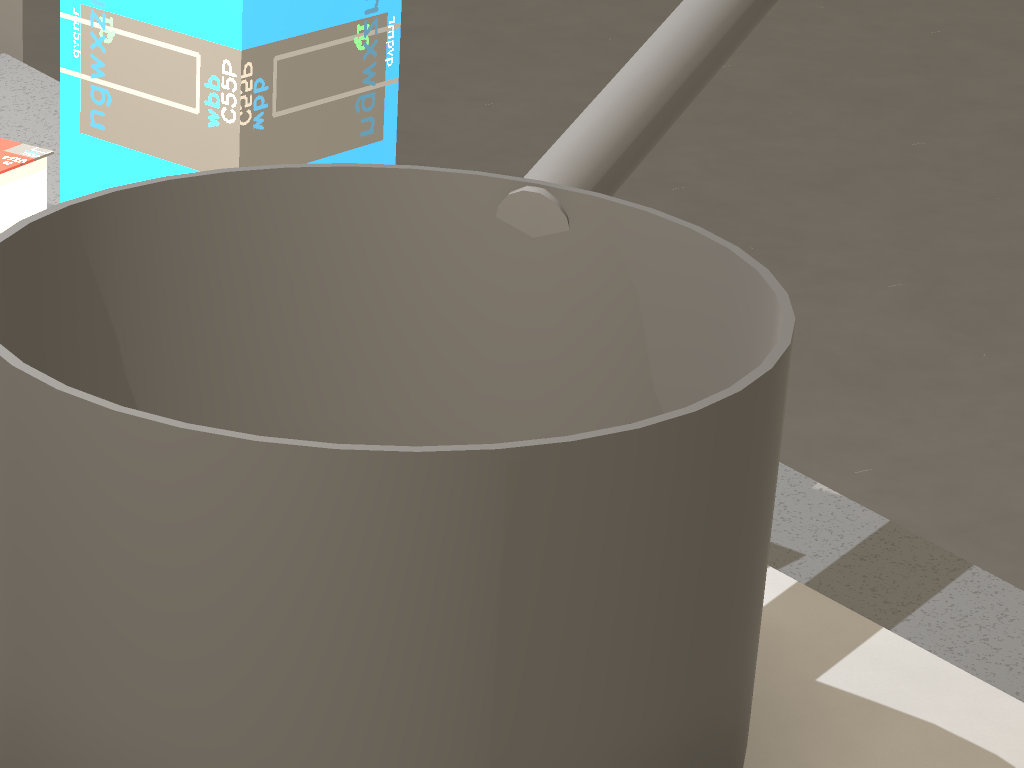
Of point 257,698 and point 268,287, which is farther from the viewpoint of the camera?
point 268,287

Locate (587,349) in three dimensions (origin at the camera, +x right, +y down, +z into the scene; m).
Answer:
(0.020, -0.009, 0.906)

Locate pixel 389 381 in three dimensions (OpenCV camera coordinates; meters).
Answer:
(-0.033, -0.001, 0.927)

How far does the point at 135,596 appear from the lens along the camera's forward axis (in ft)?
2.468

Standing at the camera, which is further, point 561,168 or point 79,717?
point 561,168

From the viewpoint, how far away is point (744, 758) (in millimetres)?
845

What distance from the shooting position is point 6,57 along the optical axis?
4.583 feet

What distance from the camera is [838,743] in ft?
2.816

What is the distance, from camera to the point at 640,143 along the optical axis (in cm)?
93.9

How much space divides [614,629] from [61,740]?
0.132m

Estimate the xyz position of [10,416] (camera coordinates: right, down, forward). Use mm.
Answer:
(-113, 7, 766)

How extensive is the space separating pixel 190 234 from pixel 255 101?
0.217 ft

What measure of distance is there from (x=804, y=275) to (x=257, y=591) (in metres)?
2.529

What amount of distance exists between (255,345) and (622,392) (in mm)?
100

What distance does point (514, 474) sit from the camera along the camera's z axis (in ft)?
2.401

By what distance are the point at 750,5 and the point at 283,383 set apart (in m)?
0.194

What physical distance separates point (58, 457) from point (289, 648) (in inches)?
2.65

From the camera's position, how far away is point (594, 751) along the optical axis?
30.36 inches

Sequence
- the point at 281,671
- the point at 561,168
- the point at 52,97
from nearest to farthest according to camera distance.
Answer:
the point at 281,671 < the point at 561,168 < the point at 52,97

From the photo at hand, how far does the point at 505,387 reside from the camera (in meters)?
0.921

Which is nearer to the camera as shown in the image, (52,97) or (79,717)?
(79,717)

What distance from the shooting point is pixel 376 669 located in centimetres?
74.4

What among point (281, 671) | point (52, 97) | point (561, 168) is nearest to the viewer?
point (281, 671)
